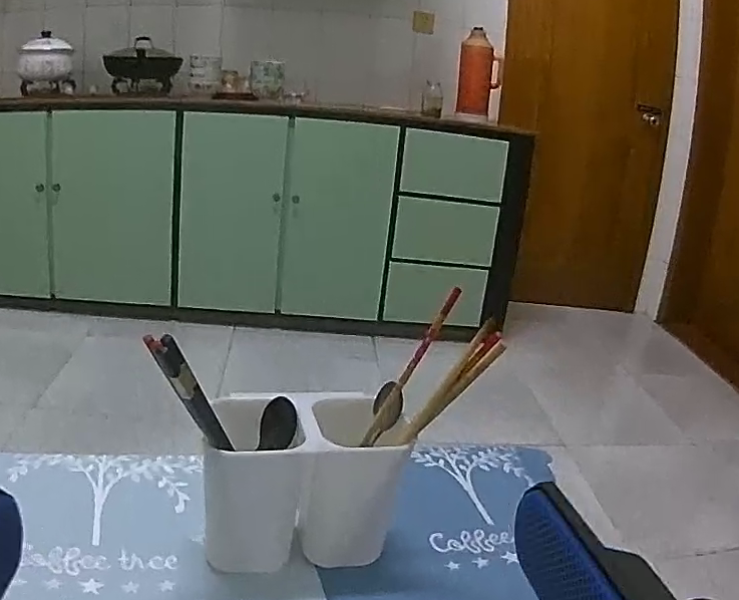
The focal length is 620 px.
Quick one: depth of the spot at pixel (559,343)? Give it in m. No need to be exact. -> Approximately 2.4 m.
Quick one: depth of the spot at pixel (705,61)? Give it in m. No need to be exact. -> Approximately 2.4 m.
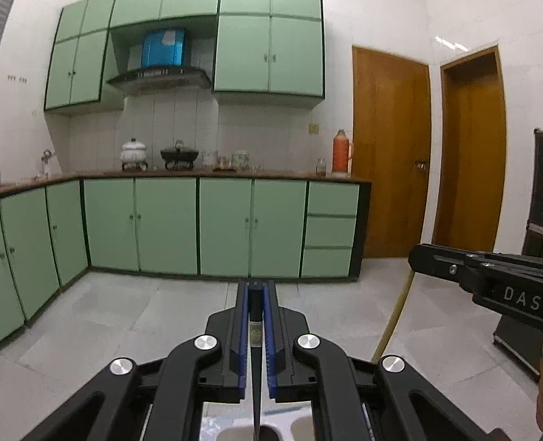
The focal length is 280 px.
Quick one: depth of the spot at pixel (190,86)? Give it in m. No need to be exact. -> Approximately 2.0 m.
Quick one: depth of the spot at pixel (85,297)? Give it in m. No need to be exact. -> Approximately 1.5 m.
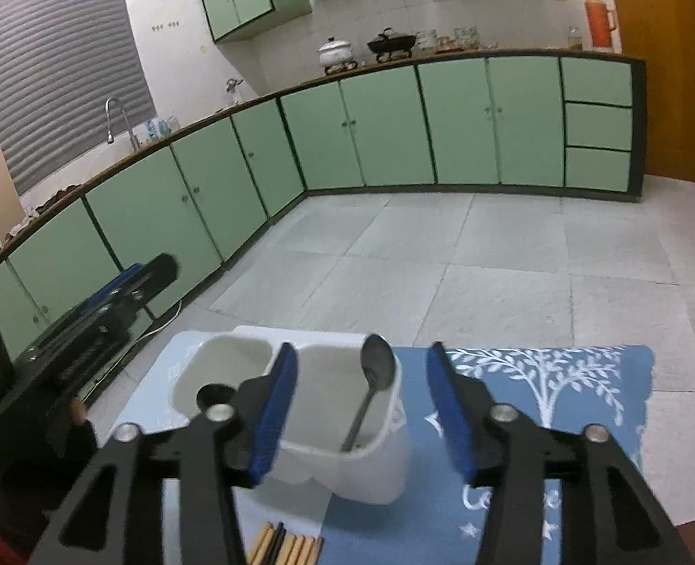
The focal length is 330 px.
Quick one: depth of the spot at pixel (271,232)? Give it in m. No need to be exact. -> Approximately 2.0 m.
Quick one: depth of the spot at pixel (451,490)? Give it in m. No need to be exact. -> Approximately 0.2 m.
